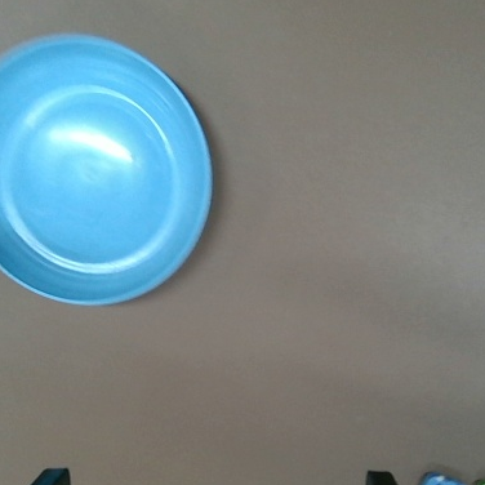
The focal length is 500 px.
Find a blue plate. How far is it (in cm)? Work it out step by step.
Location: (80, 159)
Endpoints: (80, 36), (80, 303)
Size in pixels = 303 - 36 = 267 px
Real size ≈ 19.9 cm
Distance = focal length * real size / size in pixels = 500 * 19.9 / 267 = 37.3 cm
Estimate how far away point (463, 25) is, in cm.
38.4
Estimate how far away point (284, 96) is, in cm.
39.4
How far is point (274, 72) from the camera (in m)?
0.390
